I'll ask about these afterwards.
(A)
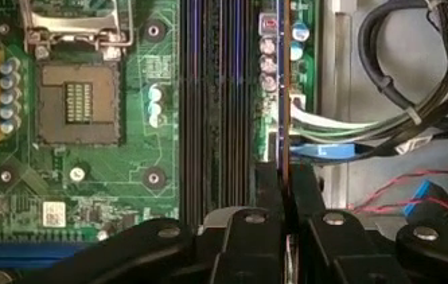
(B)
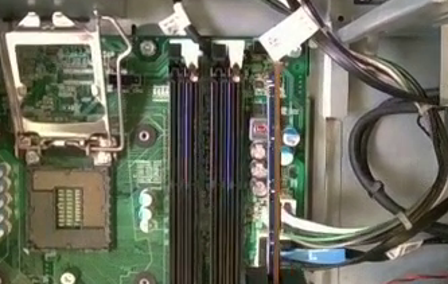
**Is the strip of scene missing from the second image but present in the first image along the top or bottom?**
Bottom.

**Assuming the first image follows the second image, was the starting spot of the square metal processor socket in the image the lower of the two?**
Yes.

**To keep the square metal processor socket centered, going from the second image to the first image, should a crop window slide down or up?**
Up.

